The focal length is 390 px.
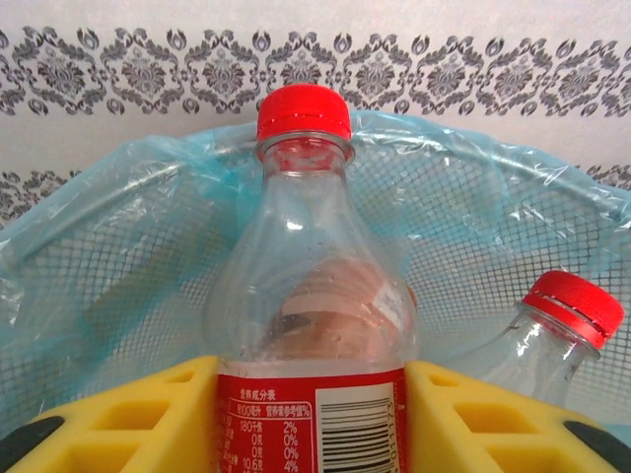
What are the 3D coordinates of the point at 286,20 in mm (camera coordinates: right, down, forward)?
(-16, -154, 269)

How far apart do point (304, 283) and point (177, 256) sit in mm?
76

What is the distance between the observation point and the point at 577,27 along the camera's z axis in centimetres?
29.0

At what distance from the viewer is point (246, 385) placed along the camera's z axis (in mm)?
79

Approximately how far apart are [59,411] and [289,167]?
0.072m

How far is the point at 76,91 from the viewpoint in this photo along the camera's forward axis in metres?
0.298

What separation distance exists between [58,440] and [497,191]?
15.0cm

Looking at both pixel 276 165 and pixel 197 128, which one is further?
pixel 197 128

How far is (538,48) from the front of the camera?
0.302 m

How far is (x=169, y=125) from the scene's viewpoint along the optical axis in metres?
0.333

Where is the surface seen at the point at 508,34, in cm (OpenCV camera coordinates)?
(15.1, -15.5, 29.1)

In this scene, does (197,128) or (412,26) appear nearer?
(412,26)

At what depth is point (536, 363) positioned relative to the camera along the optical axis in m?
0.145

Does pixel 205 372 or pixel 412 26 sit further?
pixel 412 26

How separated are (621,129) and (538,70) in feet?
0.448

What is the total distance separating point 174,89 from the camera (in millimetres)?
305

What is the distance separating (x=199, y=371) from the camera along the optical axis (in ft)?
0.272
